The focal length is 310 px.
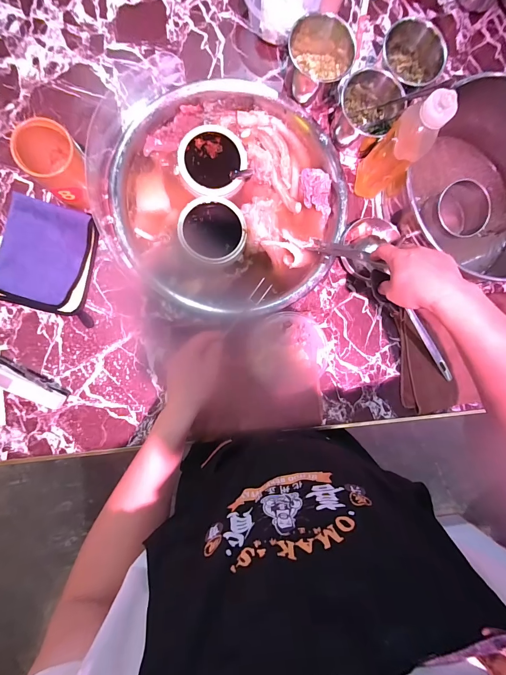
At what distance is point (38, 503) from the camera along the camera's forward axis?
1.362 m

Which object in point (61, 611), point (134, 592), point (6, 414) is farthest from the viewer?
point (6, 414)

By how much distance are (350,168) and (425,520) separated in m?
0.612

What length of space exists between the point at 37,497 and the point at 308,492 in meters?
1.542

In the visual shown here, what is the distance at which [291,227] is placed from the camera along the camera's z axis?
633 mm

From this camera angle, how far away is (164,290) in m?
0.571

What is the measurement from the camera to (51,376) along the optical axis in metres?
0.553

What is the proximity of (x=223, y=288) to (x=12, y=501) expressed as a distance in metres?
1.471

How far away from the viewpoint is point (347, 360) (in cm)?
61.3

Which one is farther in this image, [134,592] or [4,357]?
[4,357]

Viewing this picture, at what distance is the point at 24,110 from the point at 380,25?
28.10 inches

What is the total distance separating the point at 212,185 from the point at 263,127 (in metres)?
0.157

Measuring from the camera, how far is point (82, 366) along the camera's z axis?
560mm

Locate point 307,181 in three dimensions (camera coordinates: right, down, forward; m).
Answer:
(0.105, -0.301, 0.593)

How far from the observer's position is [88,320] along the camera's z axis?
557 millimetres

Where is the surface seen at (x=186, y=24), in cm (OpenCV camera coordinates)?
(-12.7, -59.6, 58.3)

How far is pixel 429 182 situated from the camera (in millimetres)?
695

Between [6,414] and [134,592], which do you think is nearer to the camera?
[134,592]

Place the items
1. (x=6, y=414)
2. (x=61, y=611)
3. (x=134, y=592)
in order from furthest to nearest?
1. (x=6, y=414)
2. (x=61, y=611)
3. (x=134, y=592)

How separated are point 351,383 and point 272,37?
2.229 feet

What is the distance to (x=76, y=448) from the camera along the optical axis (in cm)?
55.8

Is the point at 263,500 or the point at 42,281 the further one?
the point at 42,281

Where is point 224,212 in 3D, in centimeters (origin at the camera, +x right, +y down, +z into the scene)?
(-5.5, -23.7, 58.2)
